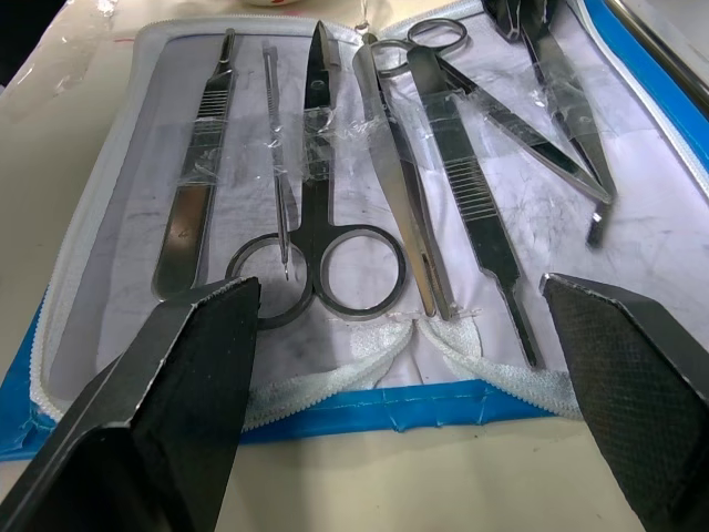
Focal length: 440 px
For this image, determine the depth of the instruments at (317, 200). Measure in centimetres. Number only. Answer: 11.5
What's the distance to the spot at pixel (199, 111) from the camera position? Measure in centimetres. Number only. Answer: 14.1
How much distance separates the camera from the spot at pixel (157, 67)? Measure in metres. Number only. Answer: 0.162
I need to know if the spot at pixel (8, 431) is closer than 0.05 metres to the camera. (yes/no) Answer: No
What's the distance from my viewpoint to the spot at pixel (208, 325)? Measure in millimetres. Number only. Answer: 72
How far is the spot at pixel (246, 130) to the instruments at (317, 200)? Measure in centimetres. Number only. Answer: 3.9
